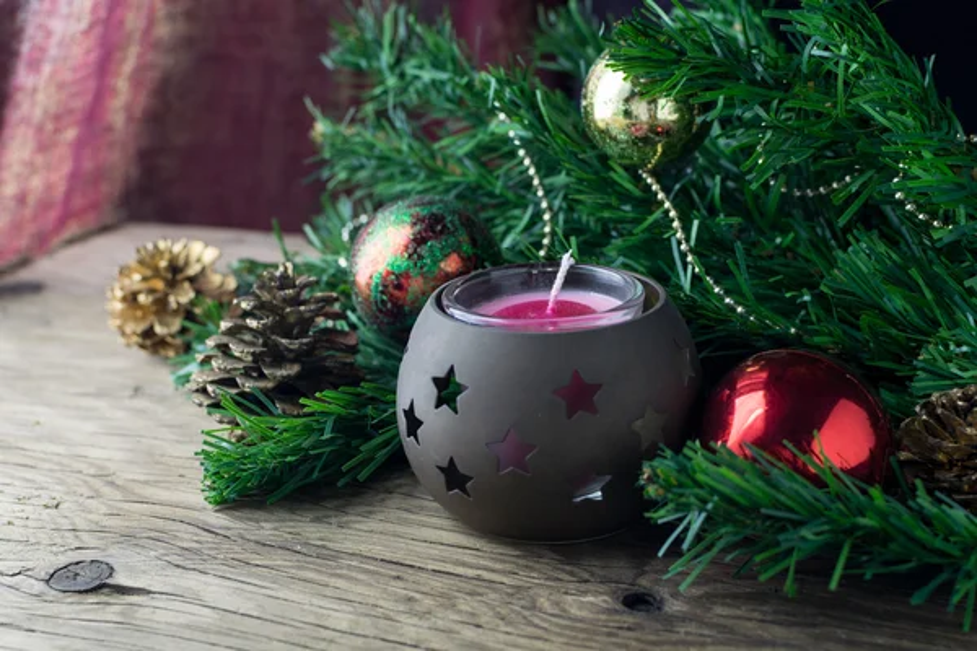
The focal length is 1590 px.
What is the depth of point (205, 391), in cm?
58.6
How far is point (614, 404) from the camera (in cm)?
48.7
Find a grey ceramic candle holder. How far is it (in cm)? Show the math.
Position in the image: (544, 417)
Opposite edges: (404, 440), (697, 388)
Apparent size = sqrt((697 - 404)^2 + (440 - 388)^2) = 298 px
True size ≈ 9.2 cm
Depth = focal length * true size / apparent size = 1590 * 9.2 / 298 = 49.1 cm
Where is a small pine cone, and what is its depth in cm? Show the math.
Position in the image: (279, 345)
Opposite edges: (188, 386), (344, 316)
Apparent size = sqrt((344 - 188)^2 + (386 - 316)^2) = 171 px
True size ≈ 6.2 cm
Depth = focal length * true size / apparent size = 1590 * 6.2 / 171 = 57.6 cm
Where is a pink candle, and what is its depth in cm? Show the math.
Position in the image: (546, 298)
Opposite edges: (445, 300), (642, 297)
Apparent size = sqrt((642 - 445)^2 + (300 - 297)^2) = 197 px
True size ≈ 6.6 cm
Depth = focal length * true size / apparent size = 1590 * 6.6 / 197 = 53.3 cm
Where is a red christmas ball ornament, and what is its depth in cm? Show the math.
Position in the image: (800, 414)
Opposite edges: (714, 391), (891, 438)
Apparent size = sqrt((891 - 714)^2 + (438 - 391)^2) = 183 px
True size ≈ 5.7 cm
Depth = focal length * true size / apparent size = 1590 * 5.7 / 183 = 49.5 cm
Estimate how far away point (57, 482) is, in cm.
56.5
